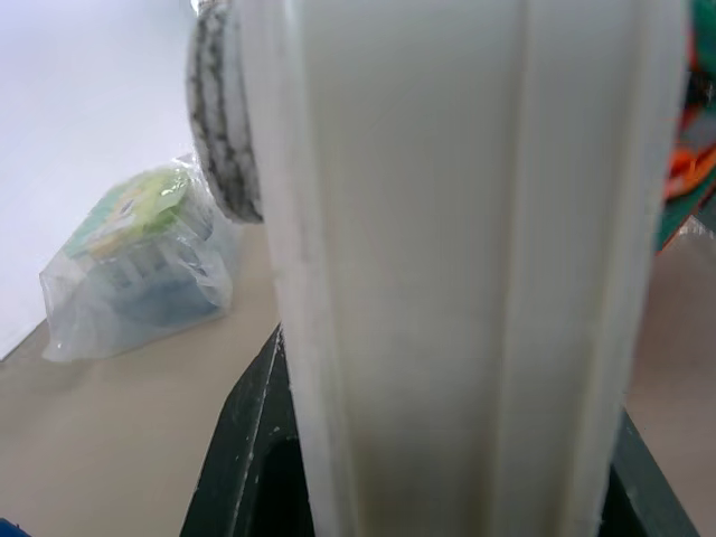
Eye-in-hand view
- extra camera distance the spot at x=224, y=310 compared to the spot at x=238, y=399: 41.6 cm.
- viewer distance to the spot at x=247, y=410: 6.6 cm.
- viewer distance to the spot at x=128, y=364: 47.9 cm.
